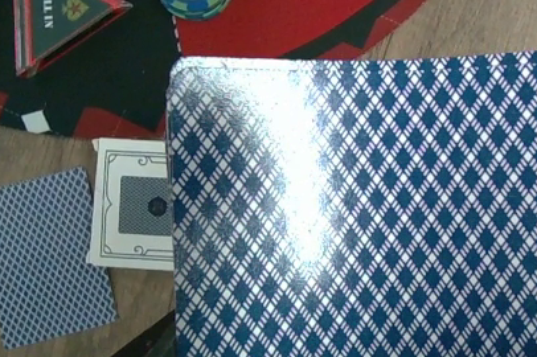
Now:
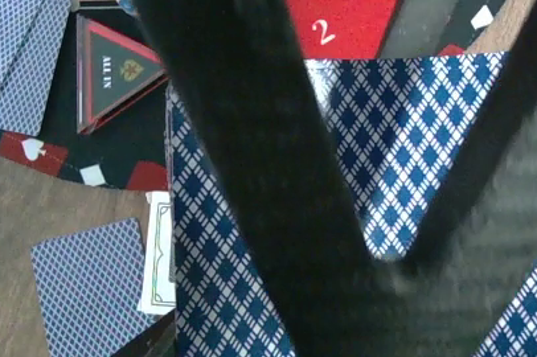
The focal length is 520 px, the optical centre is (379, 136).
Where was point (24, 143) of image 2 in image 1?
out of view
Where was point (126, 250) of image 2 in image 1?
[74, 201]
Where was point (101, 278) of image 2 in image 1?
[47, 230]
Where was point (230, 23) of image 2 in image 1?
moved
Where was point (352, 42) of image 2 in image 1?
out of view
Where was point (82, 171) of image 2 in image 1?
[24, 117]
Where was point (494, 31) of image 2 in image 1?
out of view
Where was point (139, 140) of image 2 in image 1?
[86, 85]
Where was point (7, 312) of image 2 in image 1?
out of view
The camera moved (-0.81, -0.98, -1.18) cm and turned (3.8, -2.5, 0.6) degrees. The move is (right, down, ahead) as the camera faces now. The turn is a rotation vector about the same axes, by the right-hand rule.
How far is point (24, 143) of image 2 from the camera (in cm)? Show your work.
Same point in image 1: out of view, so can't triangulate
Depth by eye ≈ 30.4 cm
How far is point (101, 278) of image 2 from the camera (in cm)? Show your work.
Same point in image 1: (47, 230)
Lens distortion: small
Without the rotation = (47, 230) rotated by (-3.8, 2.5, -0.6) degrees = (75, 266)
Shift in x = 75 - 101 = -26 px
Pixels from centre = 75 - 379 = -304 px
Depth = (focal length × move right - pixels from centre × move ahead) / shift = (520 × (-0.81) - (-304) × (-1.18)) / (-26) = (-421.2 - 358.72) / (-26) = -779.92 / (-26) = 30.0 cm
